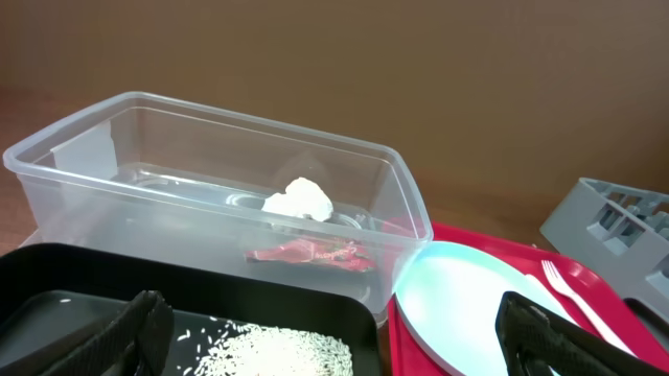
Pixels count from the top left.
my fingertips and the plate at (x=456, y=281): how far apart? Roughly is fine. Tell me briefly.
0.33 m in a straight line.
